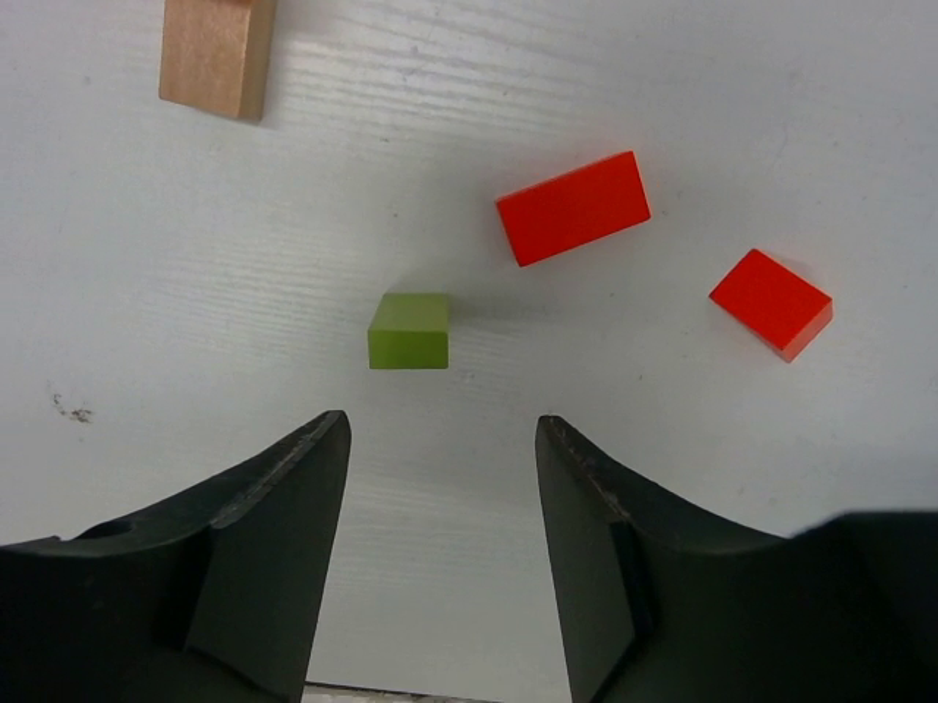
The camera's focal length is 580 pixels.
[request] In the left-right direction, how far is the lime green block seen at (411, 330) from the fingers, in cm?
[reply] left 1.0 cm
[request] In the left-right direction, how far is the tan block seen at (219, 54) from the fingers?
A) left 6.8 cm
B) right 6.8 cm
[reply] A
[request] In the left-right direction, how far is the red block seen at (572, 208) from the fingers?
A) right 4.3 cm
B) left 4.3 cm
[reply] A
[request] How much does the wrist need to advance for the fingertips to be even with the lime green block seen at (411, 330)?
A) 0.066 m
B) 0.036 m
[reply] B
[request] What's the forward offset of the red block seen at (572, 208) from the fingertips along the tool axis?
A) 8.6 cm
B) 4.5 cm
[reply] A
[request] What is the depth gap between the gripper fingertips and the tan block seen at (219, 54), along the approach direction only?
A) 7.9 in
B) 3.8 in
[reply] B
